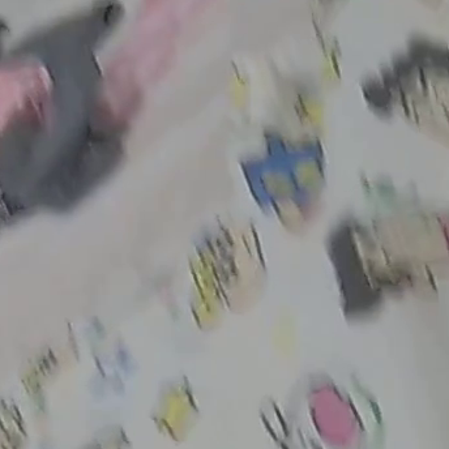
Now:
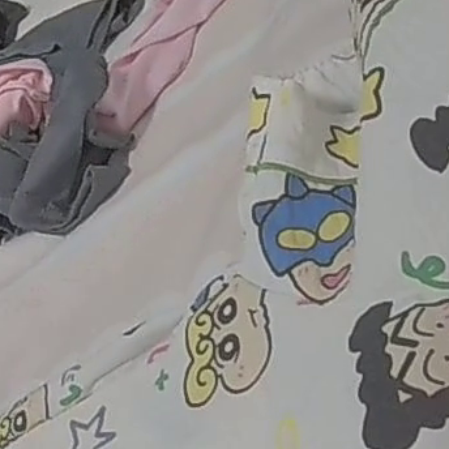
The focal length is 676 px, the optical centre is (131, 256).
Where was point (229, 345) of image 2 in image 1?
[228, 269]
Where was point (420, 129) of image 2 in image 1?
[370, 88]
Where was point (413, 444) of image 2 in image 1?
[383, 317]
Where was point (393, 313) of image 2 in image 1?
[358, 226]
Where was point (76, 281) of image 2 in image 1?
[84, 245]
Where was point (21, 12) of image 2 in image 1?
[2, 26]
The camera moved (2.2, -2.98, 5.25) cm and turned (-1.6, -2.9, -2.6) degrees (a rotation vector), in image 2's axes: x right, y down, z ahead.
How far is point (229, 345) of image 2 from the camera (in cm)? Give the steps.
In image 1: (228, 269)
Lens distortion: small
With the camera's turn undone = (228, 269) rotated by (1.6, 2.9, 2.6) degrees = (263, 255)
Shift in y = 255 - 345 = -90 px
Pixels from centre = 255 - 256 = -1 px
Depth = (focal length · move down - pixels from centre · move ahead) / shift = (676 · (-2.98) - (-1) · 5.25) / (-90) = (-2014.48 - (-5.25)) / (-90) = -2009.23 / (-90) = 22.3 cm
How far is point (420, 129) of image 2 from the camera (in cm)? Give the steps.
In image 1: (370, 88)
Lens distortion: too large to triangulate
Estimated depth ≈ 19.7 cm
